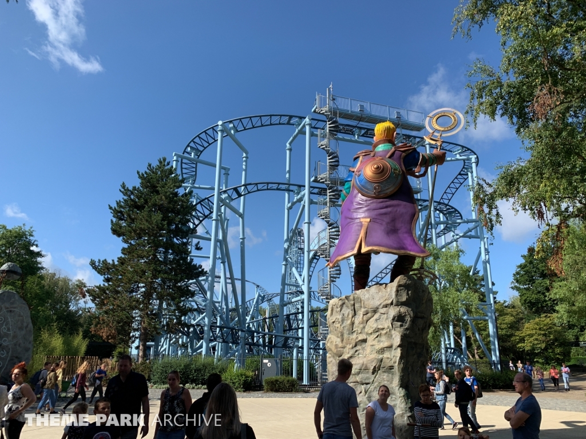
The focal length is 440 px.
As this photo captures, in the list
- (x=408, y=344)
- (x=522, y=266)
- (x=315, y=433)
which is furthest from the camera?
(x=522, y=266)

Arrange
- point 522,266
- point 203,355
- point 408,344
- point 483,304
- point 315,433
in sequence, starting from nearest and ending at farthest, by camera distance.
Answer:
point 408,344, point 315,433, point 203,355, point 483,304, point 522,266

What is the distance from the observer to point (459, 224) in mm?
27141

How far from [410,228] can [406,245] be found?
332 mm

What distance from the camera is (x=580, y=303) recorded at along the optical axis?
17.3 metres

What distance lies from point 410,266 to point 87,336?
33.6m

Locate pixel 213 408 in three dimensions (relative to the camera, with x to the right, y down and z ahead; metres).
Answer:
(-0.48, 1.15, 2.68)

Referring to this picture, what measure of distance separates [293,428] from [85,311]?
31.2 m

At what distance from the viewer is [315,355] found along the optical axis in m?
21.8

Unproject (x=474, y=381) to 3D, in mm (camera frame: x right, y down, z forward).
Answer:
(3161, 2823, 7699)

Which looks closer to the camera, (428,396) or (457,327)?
(428,396)

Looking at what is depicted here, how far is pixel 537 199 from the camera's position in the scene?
29.5ft

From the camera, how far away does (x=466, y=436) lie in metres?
4.05

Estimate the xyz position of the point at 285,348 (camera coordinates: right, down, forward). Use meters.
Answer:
(-0.42, 7.08, 24.17)

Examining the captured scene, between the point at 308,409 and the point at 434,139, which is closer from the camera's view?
the point at 434,139

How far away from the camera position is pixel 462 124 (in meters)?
7.43

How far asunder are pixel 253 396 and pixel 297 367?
4.67 metres

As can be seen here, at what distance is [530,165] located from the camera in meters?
9.26

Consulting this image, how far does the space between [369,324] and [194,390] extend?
10371 mm

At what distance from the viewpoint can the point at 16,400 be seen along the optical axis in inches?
179

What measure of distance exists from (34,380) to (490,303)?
2167cm

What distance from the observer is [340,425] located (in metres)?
3.62
